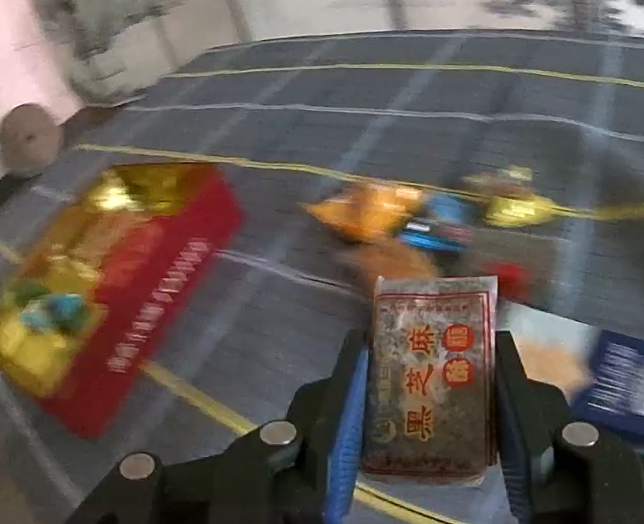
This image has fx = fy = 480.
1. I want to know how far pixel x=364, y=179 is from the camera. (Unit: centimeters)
38.2
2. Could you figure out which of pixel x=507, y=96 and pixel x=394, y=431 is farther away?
pixel x=507, y=96
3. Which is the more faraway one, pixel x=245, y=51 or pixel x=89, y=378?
pixel x=245, y=51
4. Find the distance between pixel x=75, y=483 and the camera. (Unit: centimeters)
25.7
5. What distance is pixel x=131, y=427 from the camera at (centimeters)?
27.7
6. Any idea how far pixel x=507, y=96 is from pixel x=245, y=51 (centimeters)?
52.2
